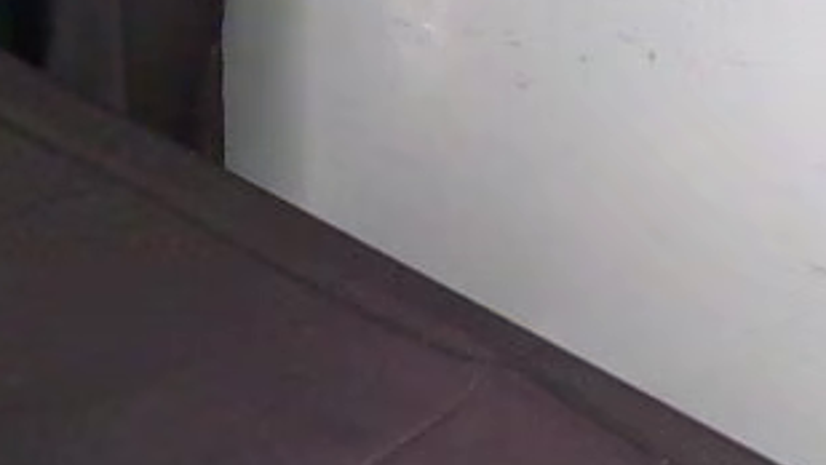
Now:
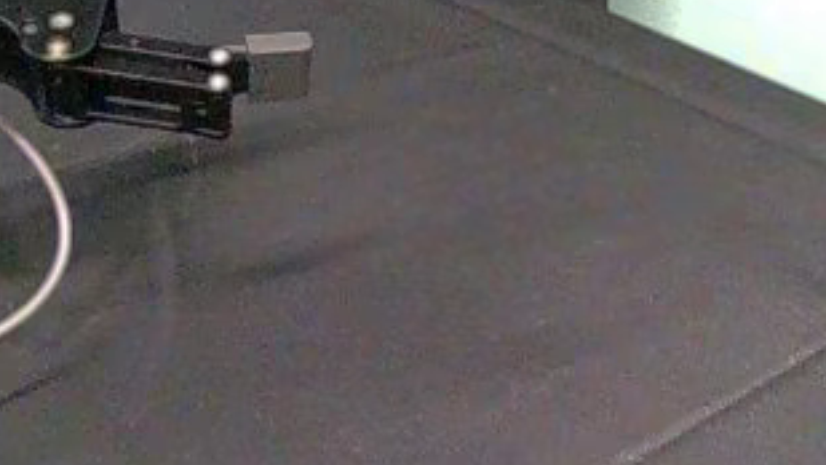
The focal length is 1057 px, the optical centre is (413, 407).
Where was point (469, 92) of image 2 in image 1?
[56, 246]
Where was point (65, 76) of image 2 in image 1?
out of view
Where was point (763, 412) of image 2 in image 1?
out of view
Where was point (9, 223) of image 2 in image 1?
out of view
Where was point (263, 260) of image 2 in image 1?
out of view
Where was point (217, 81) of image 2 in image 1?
out of view
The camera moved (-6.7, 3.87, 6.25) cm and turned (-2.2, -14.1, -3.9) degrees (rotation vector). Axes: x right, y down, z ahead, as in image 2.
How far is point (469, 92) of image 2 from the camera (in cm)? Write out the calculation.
Match in image 1: (56, 246)
Lens distortion: small
Corrected for the turn = (56, 246) rotated by (2.2, 14.1, 3.9) degrees = (339, 199)
Disparity in x = 339 - 469 = -130 px
Pixels from centre = 339 - 413 = -74 px
Depth = (focal length · move right - pixels from centre · move ahead) / disparity = (1057 · (-6.7) - (-74) · 6.25) / (-130) = (-7081.9 - (-462.5)) / (-130) = -6619.4 / (-130) = 50.9 cm
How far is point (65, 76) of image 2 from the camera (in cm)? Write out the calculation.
Match in image 1: out of view, so can't triangulate
Depth by eye ≈ 28.0 cm
